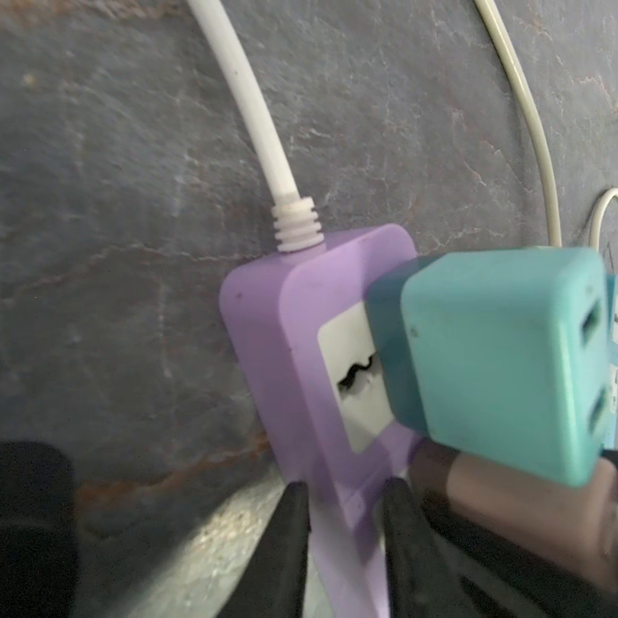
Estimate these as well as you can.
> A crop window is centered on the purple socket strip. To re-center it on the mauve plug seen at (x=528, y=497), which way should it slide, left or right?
right
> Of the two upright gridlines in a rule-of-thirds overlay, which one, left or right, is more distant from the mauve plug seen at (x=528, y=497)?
left
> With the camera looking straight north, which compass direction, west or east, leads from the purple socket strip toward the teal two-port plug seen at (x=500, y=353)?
east
